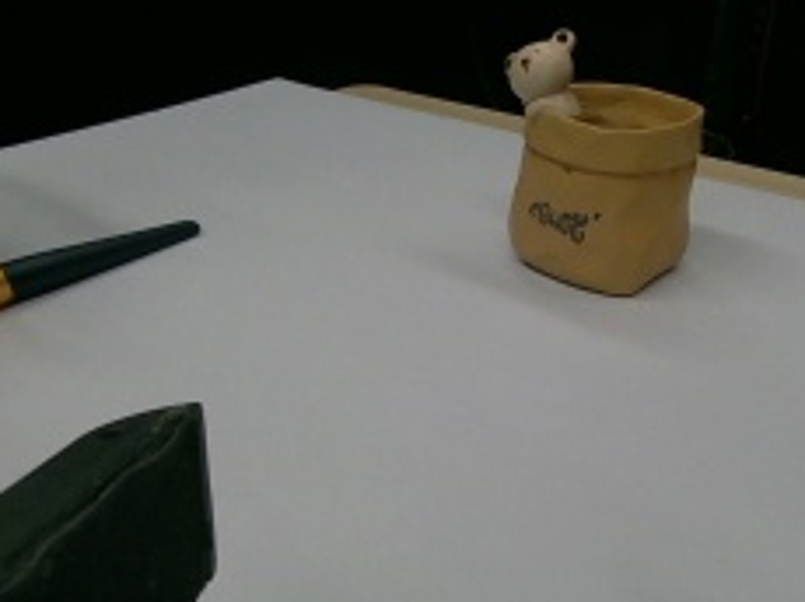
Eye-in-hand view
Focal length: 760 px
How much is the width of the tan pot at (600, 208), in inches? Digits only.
3.0
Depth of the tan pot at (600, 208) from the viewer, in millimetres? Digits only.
327
